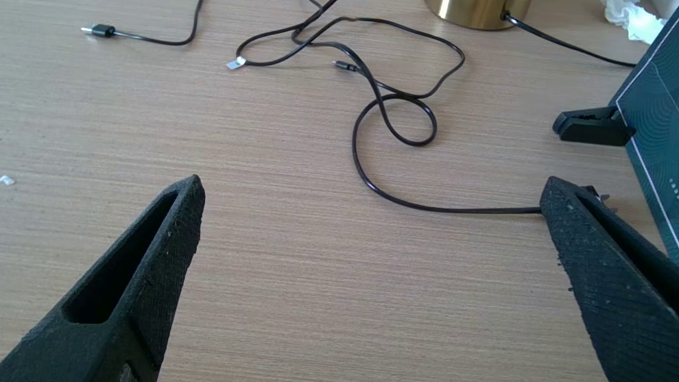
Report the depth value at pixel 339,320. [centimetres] 27.5 cm.
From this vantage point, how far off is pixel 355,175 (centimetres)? 34.9 cm.
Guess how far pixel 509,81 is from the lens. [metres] 0.433 m.
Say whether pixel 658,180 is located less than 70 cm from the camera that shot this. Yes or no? Yes.
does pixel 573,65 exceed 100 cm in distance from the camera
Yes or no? No.
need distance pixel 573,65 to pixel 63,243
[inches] 19.1 in.
